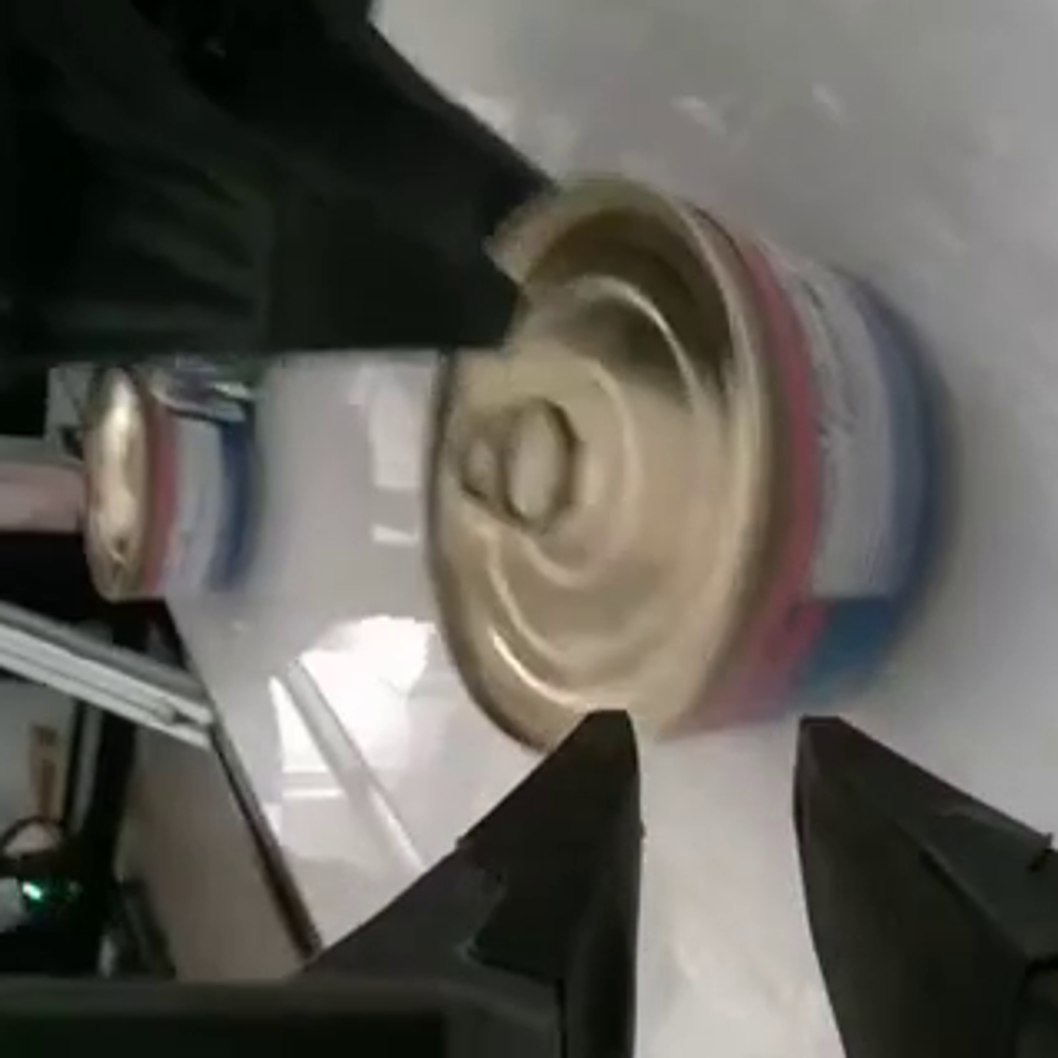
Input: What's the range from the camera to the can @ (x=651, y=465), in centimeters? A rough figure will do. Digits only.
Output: 15
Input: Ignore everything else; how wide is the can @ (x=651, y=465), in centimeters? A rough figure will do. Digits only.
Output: 9
